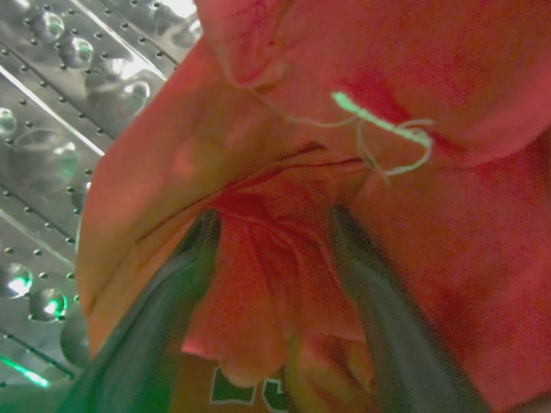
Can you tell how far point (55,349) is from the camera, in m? 0.235 meters
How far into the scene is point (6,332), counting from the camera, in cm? 22.6 centimeters
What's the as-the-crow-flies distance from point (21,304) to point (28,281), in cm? 2.0 centimeters
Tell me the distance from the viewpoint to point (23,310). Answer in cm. 22.7 centimeters
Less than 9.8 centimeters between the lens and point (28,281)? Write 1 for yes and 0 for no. 0
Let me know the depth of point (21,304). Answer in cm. 22.6 centimeters
